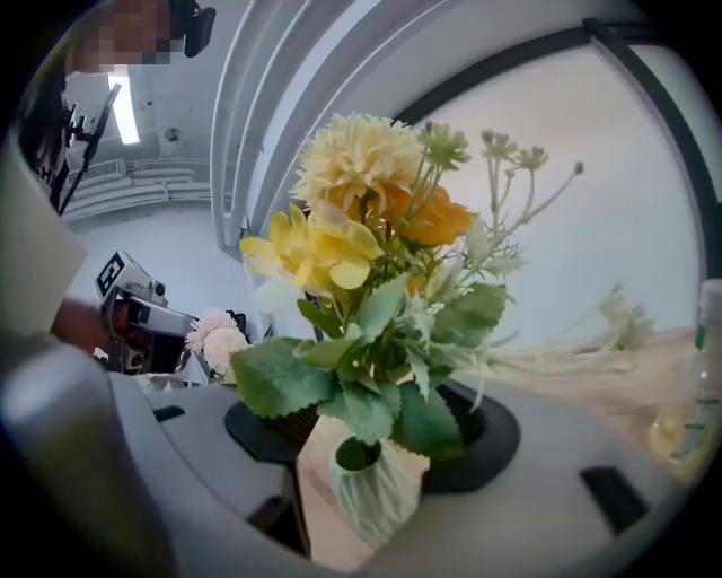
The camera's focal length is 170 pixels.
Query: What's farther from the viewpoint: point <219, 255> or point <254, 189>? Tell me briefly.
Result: Point <219, 255>, I'd say.
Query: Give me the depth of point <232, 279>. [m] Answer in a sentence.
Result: I'd say 2.11 m.
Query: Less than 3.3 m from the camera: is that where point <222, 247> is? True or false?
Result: true
